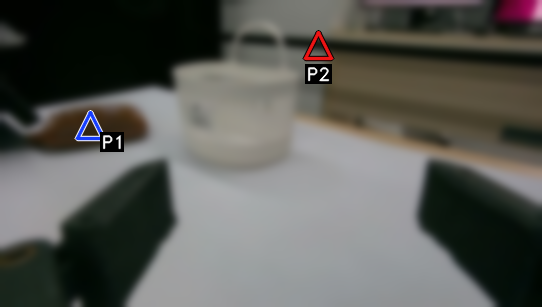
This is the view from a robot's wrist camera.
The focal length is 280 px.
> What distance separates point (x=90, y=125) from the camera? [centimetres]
38.0 centimetres.
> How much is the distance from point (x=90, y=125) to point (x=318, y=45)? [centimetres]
97.2 centimetres.
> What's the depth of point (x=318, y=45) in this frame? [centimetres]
114.0 centimetres.
